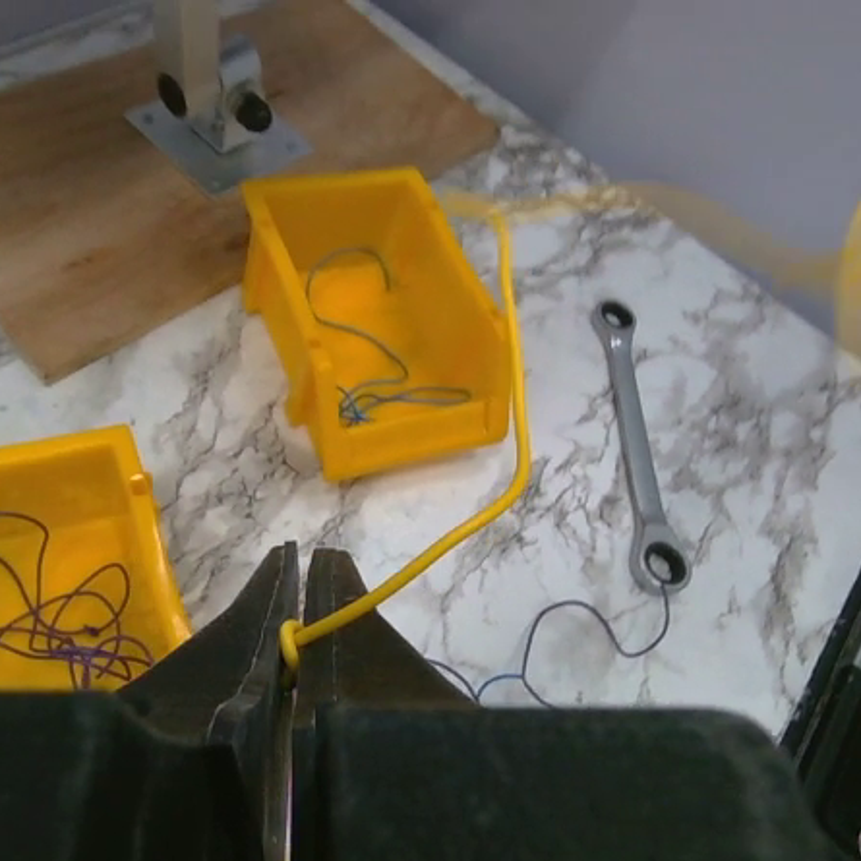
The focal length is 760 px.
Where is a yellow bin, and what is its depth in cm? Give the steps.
Location: (387, 329)
Opposite edges: (340, 174), (412, 462)
Size in pixels = sqrt((412 - 340)^2 + (462 - 174)^2) = 297 px
Physical size: about 18.5 cm
Distance from the camera = focal length * physical size / size in pixels = 760 * 18.5 / 297 = 47.3 cm
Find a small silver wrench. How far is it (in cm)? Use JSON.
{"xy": [658, 562], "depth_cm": 47.5}
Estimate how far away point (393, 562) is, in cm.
43.5
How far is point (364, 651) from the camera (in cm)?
9.2
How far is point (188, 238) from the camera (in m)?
0.50
